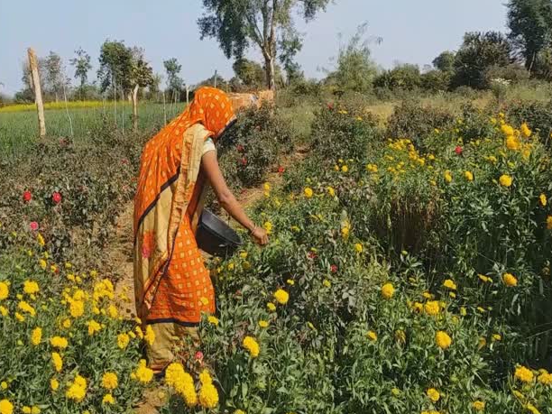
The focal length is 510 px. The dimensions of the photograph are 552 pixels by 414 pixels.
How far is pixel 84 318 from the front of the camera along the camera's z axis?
2525 millimetres

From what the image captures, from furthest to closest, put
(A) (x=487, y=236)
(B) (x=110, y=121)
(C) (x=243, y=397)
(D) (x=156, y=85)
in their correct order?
(D) (x=156, y=85) → (B) (x=110, y=121) → (A) (x=487, y=236) → (C) (x=243, y=397)

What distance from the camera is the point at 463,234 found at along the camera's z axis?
10.2 ft

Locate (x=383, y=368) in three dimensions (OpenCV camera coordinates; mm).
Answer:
(491, 735, 2323)

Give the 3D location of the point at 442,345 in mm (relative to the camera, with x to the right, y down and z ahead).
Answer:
(657, 548, 2005)

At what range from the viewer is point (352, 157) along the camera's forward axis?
267 inches

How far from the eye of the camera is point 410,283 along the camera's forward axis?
115 inches

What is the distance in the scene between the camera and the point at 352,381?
2.18 m

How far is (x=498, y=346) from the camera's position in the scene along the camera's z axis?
8.30 feet

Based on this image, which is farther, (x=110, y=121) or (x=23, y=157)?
(x=110, y=121)

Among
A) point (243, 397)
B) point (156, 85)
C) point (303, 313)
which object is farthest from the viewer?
point (156, 85)

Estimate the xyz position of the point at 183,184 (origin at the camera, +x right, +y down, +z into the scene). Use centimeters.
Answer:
(-47, -12, 263)

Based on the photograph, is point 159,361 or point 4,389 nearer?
point 4,389

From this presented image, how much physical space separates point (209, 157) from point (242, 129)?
6309 millimetres

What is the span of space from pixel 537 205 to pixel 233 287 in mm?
1822

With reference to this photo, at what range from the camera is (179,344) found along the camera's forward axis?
8.80ft

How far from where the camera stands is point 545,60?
23698 millimetres

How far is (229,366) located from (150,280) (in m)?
0.85

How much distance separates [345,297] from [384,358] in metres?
0.34

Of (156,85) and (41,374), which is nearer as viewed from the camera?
(41,374)

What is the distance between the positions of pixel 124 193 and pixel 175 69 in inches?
1023

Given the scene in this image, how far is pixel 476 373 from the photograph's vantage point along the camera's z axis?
86.1 inches

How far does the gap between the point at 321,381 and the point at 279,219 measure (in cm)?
158
